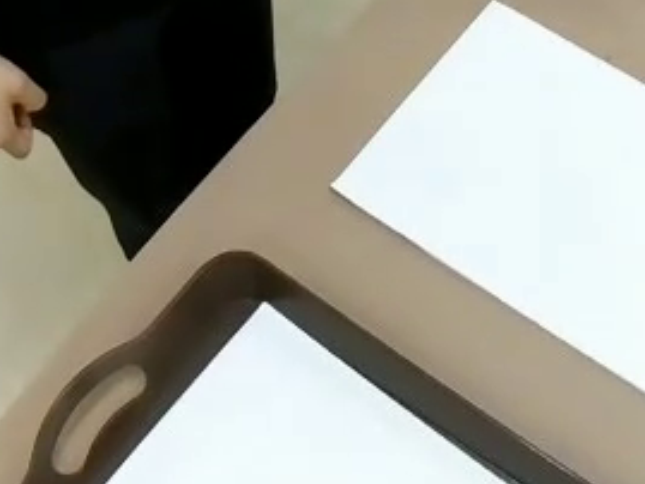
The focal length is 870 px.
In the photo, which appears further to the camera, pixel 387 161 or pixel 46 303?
pixel 46 303

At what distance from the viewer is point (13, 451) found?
53.3 cm

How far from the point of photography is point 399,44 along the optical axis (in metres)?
0.643

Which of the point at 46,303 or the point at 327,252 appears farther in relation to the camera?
the point at 46,303

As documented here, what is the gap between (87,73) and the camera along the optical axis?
2.605 feet

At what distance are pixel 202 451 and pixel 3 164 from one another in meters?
1.337

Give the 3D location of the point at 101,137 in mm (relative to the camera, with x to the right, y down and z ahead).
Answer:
(-233, -108, 888)

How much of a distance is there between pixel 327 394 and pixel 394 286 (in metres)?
0.085

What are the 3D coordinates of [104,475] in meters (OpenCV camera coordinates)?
(-0.141, 0.146, 0.524)

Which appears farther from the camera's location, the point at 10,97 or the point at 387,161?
the point at 10,97

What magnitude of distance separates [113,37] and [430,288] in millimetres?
405

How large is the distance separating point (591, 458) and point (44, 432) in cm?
34.1

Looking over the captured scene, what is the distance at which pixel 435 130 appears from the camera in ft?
2.002

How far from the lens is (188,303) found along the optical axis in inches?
21.54

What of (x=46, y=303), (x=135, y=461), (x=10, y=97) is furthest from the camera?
(x=46, y=303)

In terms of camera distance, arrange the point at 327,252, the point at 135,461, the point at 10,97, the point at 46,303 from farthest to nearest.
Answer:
1. the point at 46,303
2. the point at 10,97
3. the point at 327,252
4. the point at 135,461

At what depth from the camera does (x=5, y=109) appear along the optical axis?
725 mm

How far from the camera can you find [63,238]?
1613 mm

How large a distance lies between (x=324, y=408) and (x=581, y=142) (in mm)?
263

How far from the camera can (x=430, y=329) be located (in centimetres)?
55.1

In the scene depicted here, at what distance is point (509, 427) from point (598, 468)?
0.069m

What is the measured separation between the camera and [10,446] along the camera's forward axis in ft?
1.752

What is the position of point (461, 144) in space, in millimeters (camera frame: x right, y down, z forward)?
(97, -69, 604)
